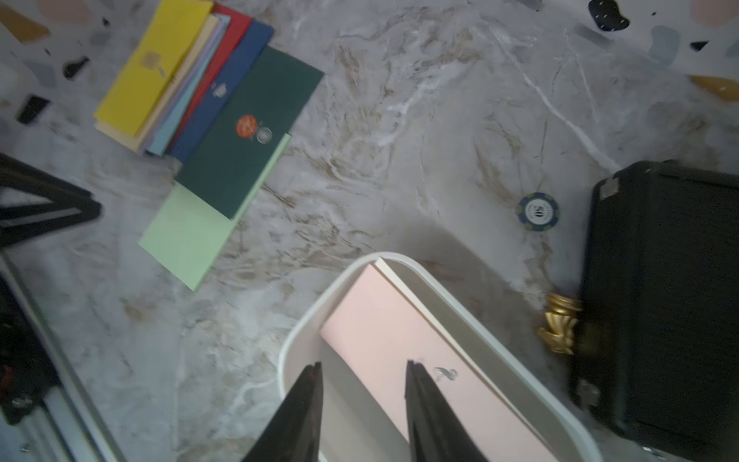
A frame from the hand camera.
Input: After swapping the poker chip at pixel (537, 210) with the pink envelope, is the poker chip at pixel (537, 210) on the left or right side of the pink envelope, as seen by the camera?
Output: Left.
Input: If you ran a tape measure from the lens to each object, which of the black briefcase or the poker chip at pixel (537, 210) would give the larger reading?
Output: The poker chip.
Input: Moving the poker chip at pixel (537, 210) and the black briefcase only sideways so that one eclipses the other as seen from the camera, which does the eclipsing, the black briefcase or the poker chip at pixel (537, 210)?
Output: The black briefcase.
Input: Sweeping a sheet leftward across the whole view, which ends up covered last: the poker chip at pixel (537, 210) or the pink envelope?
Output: The pink envelope.
